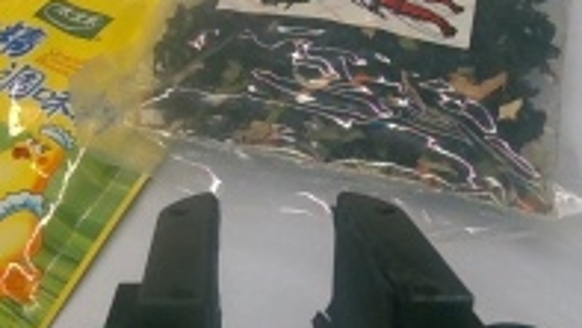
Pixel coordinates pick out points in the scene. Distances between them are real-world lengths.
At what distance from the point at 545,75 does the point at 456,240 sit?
7.3 centimetres

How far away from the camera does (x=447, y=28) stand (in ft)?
0.842

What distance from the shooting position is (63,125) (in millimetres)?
250

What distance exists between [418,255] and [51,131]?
7.81 inches

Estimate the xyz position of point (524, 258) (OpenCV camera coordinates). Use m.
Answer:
(0.076, 0.031, 0.219)

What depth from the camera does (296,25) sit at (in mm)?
254

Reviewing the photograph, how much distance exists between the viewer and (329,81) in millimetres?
239

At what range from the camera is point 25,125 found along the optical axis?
0.247 metres

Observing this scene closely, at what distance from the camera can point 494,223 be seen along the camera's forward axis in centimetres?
22.9

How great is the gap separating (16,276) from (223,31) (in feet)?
0.403

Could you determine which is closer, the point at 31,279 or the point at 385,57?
the point at 31,279

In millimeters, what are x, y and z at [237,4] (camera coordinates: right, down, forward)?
(-23, -65, 267)

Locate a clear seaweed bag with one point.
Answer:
(367, 33)

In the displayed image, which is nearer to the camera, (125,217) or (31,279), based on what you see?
(31,279)

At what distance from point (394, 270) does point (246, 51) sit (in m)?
0.181

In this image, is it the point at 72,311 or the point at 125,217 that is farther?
the point at 125,217

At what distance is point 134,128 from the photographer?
24.4 cm

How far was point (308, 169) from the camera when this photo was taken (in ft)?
0.803
